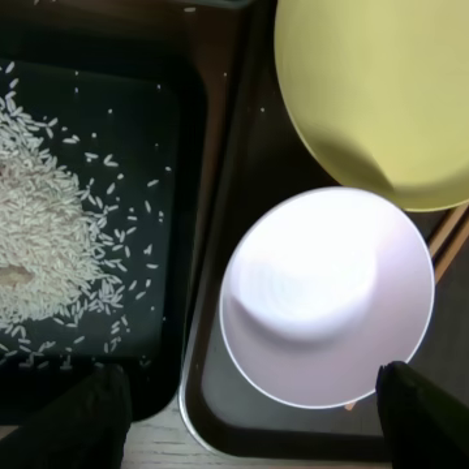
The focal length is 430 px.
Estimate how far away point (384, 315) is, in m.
0.255
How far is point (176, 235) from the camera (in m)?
0.243
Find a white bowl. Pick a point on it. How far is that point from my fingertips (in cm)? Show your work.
Where the fingertips would meet: pixel (246, 385), depth: about 9.5 cm
White bowl: pixel (330, 284), depth: about 26.7 cm
Ahead = object depth - fingertip depth = 26.7 - 9.5 = 17.2 cm
Right of the fingertips: about 5.1 cm
Down from the fingertips: about -0.3 cm
Distance = sqrt(ahead^2 + right^2 + down^2) = sqrt(17.2^2 + 5.1^2 + (-0.3)^2) = 17.9 cm
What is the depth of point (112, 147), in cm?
22.9
